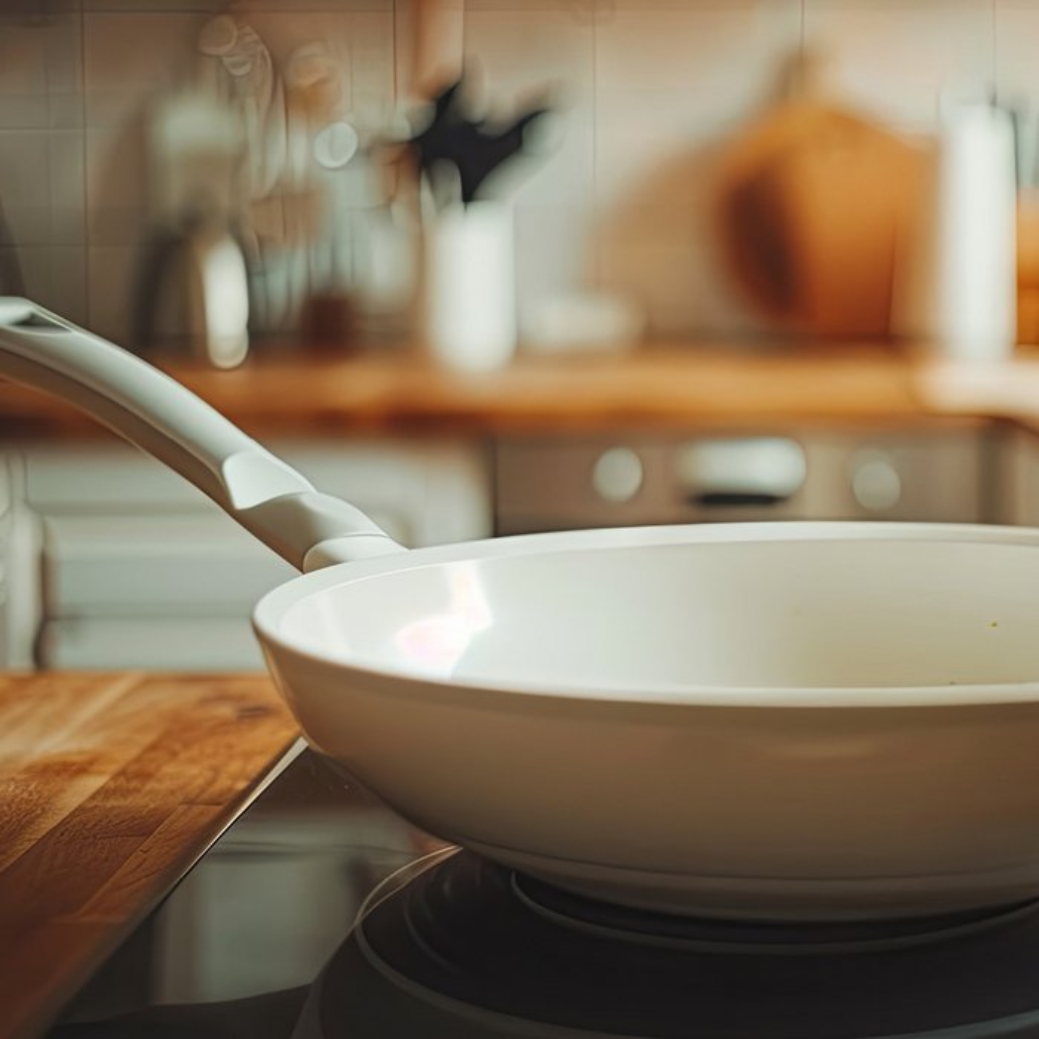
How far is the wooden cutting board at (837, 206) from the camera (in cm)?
221.1
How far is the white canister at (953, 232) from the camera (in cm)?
205.9
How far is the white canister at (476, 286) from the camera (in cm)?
205.5
